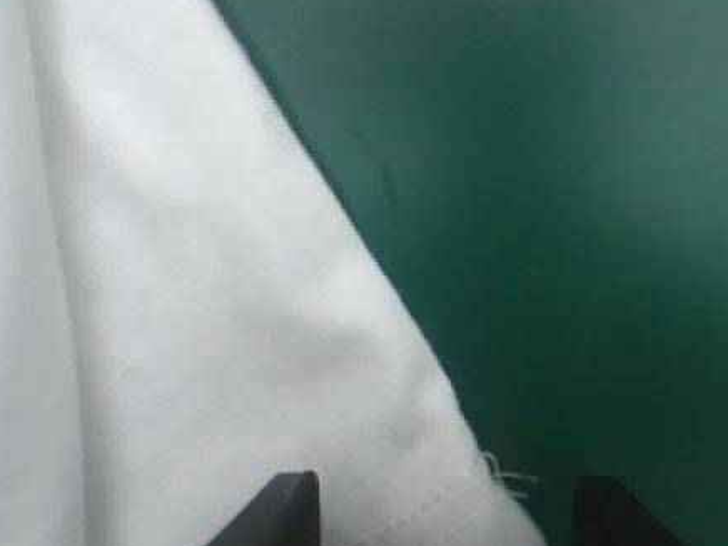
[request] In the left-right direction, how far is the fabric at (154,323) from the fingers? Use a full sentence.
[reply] The left-right offset of the fabric at (154,323) with respect to the end effector is 4.5cm to the left.
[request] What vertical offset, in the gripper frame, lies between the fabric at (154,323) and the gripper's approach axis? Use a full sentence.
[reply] The tool-frame vertical offset from the gripper line to the fabric at (154,323) comes out to 2.7cm up.
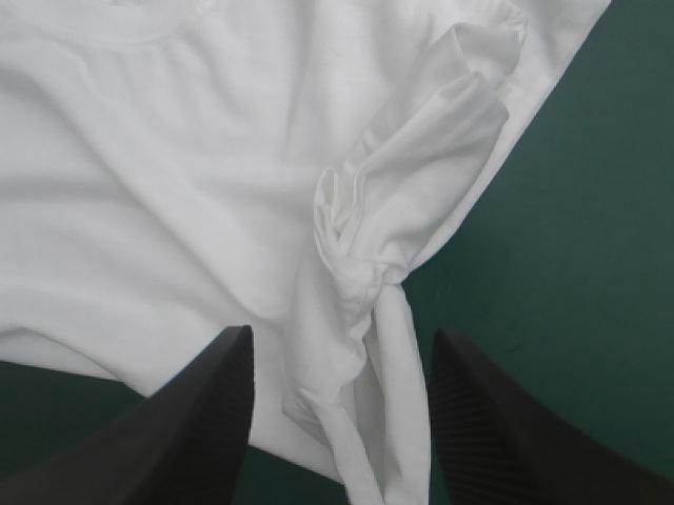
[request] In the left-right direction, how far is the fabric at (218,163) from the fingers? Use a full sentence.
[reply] The left-right offset of the fabric with respect to the end effector is 6.3cm to the left.
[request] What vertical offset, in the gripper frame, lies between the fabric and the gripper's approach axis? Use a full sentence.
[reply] The tool-frame vertical offset from the gripper line to the fabric comes out to 0.9cm up.
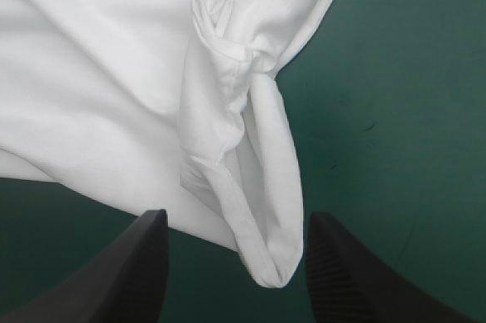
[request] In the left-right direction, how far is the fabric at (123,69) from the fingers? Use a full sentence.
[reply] The left-right offset of the fabric with respect to the end effector is 7.2cm to the left.
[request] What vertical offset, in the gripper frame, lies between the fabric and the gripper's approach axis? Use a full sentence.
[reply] The tool-frame vertical offset from the gripper line to the fabric comes out to 1.8cm up.
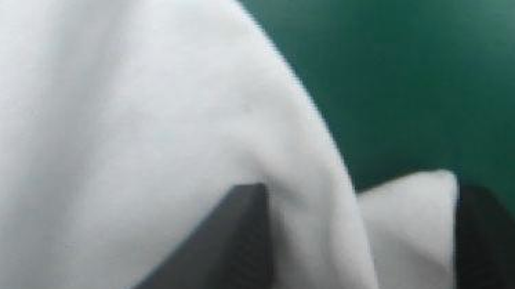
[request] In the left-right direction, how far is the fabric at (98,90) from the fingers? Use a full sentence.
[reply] The left-right offset of the fabric at (98,90) with respect to the end effector is 4.4cm to the left.
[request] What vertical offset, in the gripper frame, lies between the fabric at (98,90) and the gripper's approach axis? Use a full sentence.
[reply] The tool-frame vertical offset from the gripper line to the fabric at (98,90) comes out to 2.7cm up.
